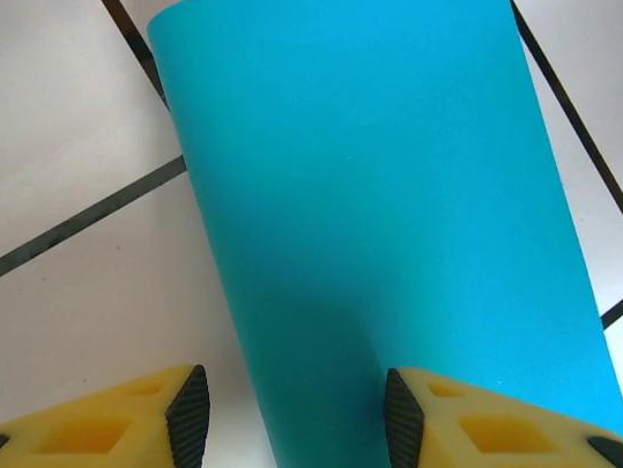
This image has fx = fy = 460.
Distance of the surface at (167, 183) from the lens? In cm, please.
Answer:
11.1
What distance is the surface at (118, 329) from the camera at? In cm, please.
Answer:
10.8
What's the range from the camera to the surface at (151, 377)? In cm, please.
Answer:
8.2
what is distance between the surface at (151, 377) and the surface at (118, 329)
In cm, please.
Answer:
3.1
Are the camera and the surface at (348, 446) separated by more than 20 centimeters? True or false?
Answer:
false
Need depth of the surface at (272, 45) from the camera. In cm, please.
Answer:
10.1
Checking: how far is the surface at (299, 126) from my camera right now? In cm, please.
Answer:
10.2
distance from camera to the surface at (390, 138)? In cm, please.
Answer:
10.9
